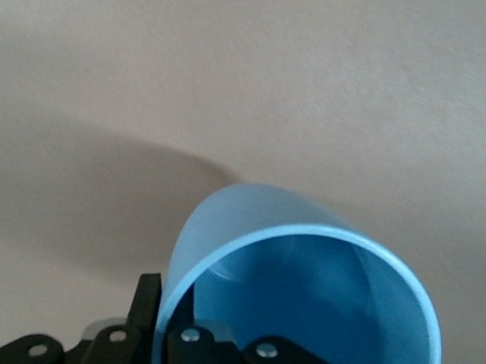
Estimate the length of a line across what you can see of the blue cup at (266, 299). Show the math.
Actual span ≈ 7.3 cm
Edges: (162, 298), (430, 302)
Apparent span = √((430 − 162)² + (302 − 298)²) = 268 px
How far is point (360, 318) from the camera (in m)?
0.169
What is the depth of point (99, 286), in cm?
24.4
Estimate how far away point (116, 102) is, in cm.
23.0
